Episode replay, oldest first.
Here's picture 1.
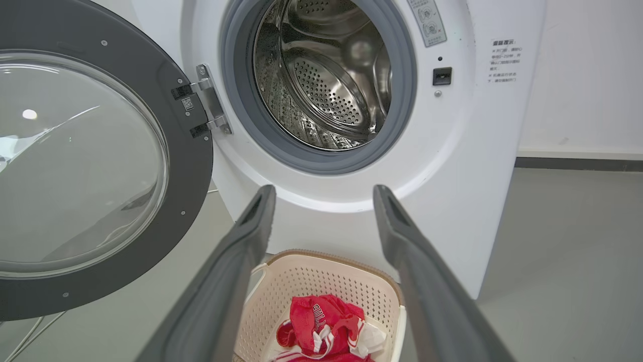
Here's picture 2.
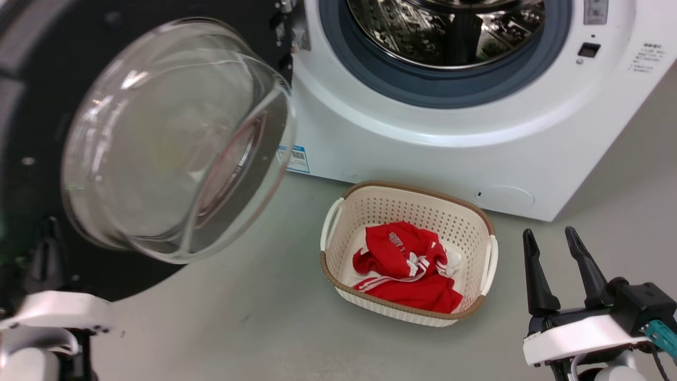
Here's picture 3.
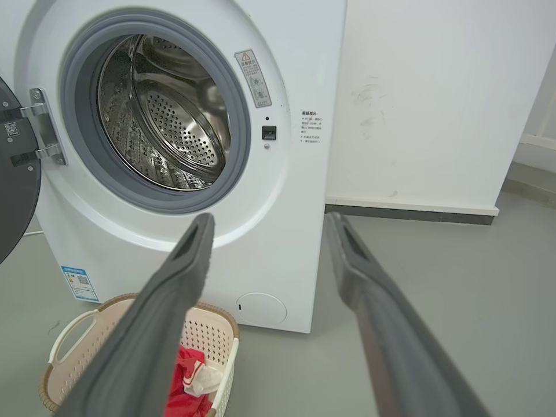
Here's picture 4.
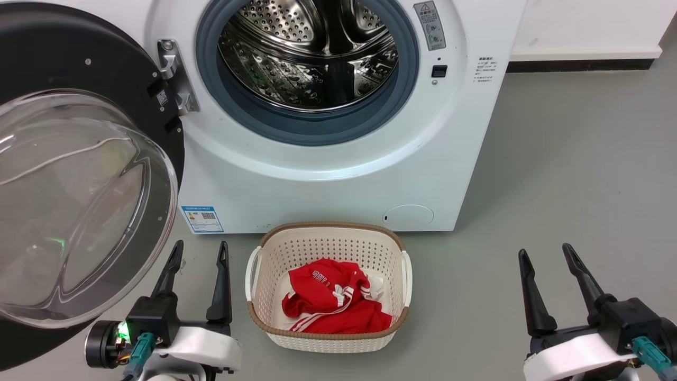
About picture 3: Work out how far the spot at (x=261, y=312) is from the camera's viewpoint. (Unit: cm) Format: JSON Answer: {"result_cm": 64.1}
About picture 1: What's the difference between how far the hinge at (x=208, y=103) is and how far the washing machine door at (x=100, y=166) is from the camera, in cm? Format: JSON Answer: {"result_cm": 8.7}
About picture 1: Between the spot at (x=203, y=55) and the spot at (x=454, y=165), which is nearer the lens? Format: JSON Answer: {"result": "spot at (x=454, y=165)"}
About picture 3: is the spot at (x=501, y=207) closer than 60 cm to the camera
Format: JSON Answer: {"result": false}
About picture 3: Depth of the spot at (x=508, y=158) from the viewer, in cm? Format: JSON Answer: {"result_cm": 98.2}
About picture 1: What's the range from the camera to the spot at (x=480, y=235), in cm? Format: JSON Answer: {"result_cm": 41.5}
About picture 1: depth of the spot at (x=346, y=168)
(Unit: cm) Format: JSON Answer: {"result_cm": 46.4}
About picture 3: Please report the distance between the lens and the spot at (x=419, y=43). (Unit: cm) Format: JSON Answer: {"result_cm": 84.7}
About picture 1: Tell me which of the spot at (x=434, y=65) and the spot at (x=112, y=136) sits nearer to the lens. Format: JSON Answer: {"result": "spot at (x=434, y=65)"}
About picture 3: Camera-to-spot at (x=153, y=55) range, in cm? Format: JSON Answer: {"result_cm": 76.5}
